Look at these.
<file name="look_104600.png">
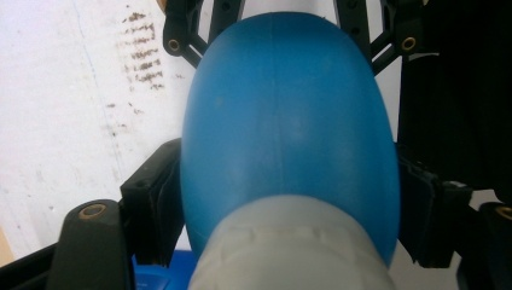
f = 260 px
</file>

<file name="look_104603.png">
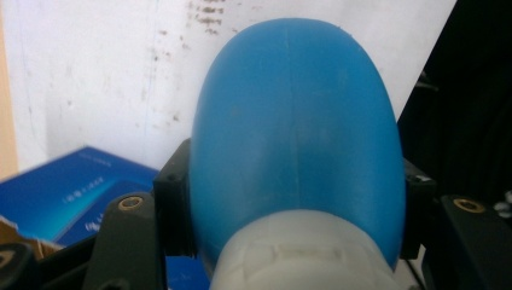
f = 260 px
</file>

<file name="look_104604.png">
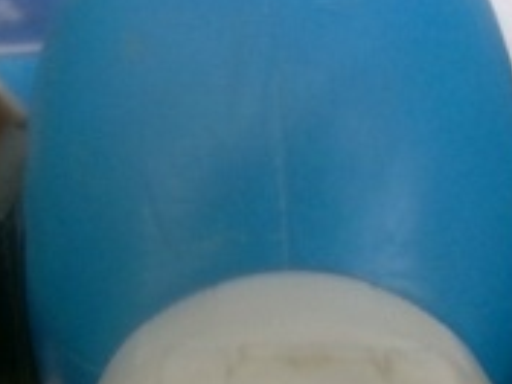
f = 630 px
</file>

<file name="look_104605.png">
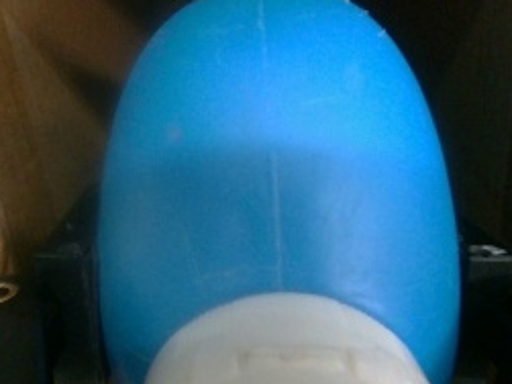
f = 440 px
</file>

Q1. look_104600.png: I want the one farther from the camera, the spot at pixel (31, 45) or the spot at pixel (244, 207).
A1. the spot at pixel (31, 45)

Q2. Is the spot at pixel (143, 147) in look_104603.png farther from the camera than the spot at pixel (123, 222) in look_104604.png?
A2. yes

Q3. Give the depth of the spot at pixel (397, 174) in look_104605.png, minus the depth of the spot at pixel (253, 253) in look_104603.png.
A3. 21 mm

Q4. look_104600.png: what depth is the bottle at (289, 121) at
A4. around 65 mm

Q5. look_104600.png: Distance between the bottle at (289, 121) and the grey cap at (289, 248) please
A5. around 30 mm

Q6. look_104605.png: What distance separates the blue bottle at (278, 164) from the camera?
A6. around 68 mm

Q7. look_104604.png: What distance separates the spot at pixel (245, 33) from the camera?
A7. around 71 mm

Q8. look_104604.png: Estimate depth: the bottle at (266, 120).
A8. around 69 mm

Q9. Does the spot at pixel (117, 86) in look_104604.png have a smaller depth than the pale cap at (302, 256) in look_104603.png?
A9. no

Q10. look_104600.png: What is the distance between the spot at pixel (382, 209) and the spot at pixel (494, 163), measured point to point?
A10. around 374 mm

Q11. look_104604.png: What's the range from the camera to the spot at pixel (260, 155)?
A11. around 68 mm

